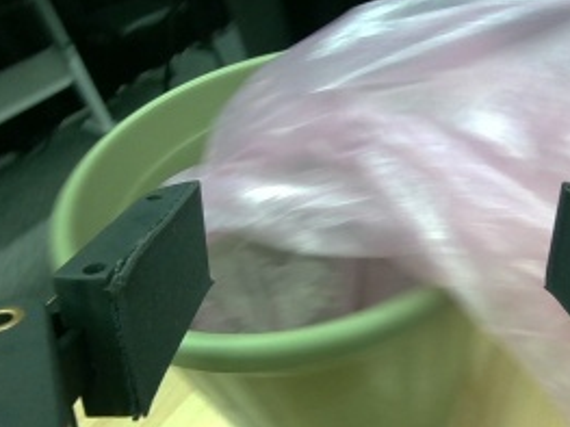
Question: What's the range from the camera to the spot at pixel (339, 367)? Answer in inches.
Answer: From where the picture was taken, the spot at pixel (339, 367) is about 6.2 in away.

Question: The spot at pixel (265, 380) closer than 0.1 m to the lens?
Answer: no

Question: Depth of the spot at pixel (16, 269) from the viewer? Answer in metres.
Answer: The distance from the camera to the spot at pixel (16, 269) is 1.567 m.

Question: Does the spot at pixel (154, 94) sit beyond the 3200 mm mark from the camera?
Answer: no

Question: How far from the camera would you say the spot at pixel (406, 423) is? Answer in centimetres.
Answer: From the lens, the spot at pixel (406, 423) is about 21.9 cm away.

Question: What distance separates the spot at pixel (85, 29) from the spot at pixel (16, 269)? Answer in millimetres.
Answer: Measured in 3D, the distance from the spot at pixel (85, 29) to the spot at pixel (16, 269) is 968 mm.

